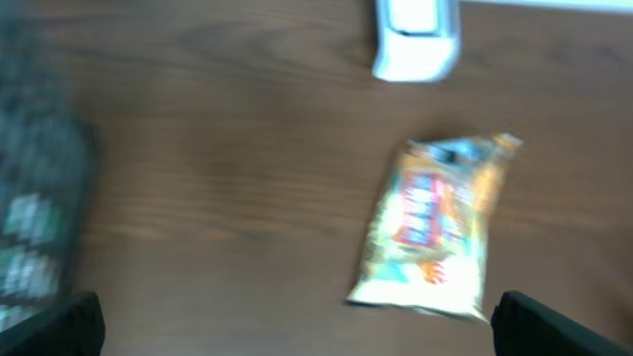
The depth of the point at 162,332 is 39 cm.
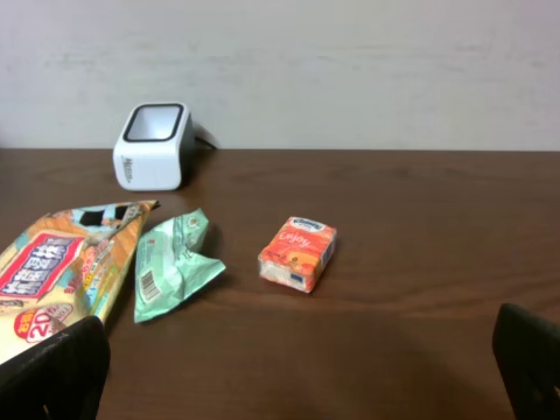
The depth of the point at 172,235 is 36 cm.
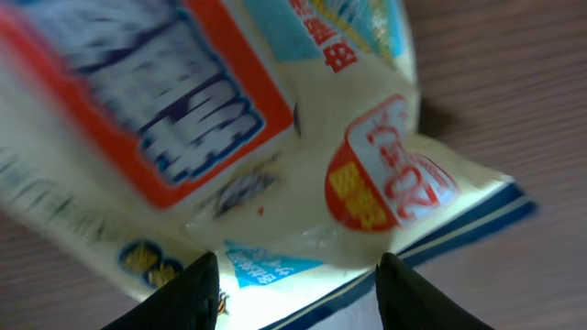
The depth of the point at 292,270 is 9 cm.
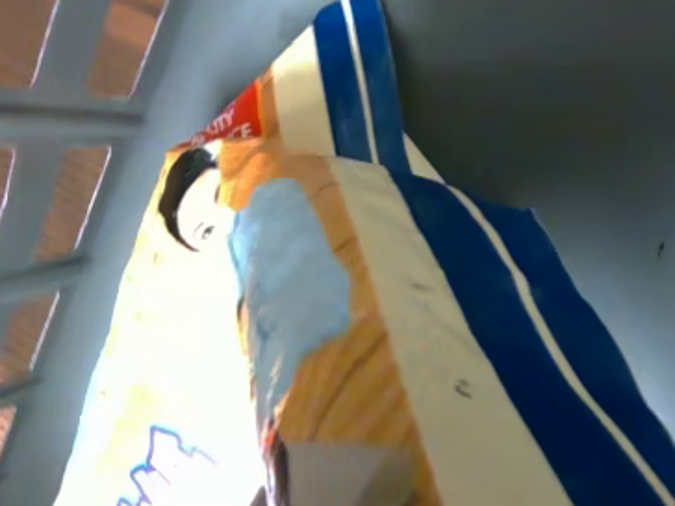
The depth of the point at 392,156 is 11 cm.
